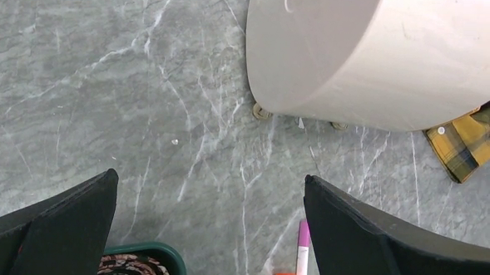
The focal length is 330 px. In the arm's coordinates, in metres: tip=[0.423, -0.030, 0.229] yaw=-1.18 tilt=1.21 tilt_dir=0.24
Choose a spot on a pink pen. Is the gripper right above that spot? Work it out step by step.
Pink pen: pixel (304, 254)
Going straight down, the gripper lands at: (144, 214)
Offset right in the picture ≈ 0.193 m
Offset up in the picture ≈ -0.039 m
Picture right, in the arm's axes = (cos(yaw), sin(yaw)) = (cos(-1.18), sin(-1.18)) = (0.381, -0.925)
Picture up, in the arm's axes = (-sin(yaw), cos(yaw)) = (0.925, 0.381)
Move = offset right × picture right + offset up × picture up = 0.193 × (0.381, -0.925) + (-0.039) × (0.925, 0.381) = (0.037, -0.193) m
Goal = tip + move = (0.423, -0.030) + (0.037, -0.193) = (0.460, -0.223) m
Distance to move = √(0.037² + (-0.193)²) = 0.197 m
Lined up (within 0.02 m)? 0.197 ≥ 0.02, so no
